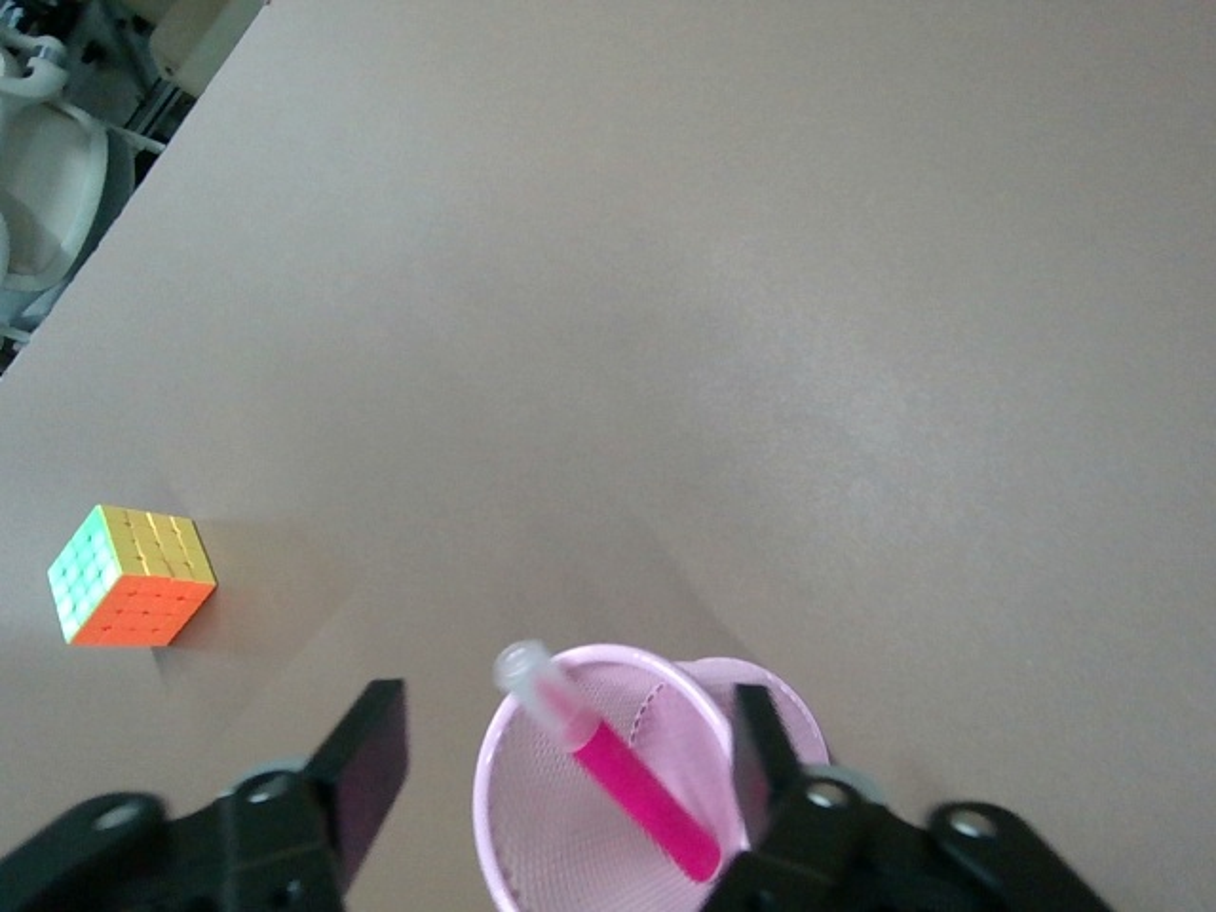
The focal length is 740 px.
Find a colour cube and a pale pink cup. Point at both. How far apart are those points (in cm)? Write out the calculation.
Colour cube: pixel (133, 576), depth ≈ 41.6 cm
Pale pink cup: pixel (510, 836), depth ≈ 22.7 cm
Gap in the image plane ≈ 24.7 cm
Depth gap = 41.6 - 22.7 = 18.9 cm
Straight-line distance = sqrt(gap in the image plane^2 + depth gap^2) = sqrt(24.7^2 + 18.9^2) = 31.1 cm
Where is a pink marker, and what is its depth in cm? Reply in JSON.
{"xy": [639, 774], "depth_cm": 21.4}
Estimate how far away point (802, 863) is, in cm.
9.0
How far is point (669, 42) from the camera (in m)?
0.377
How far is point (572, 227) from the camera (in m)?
0.381
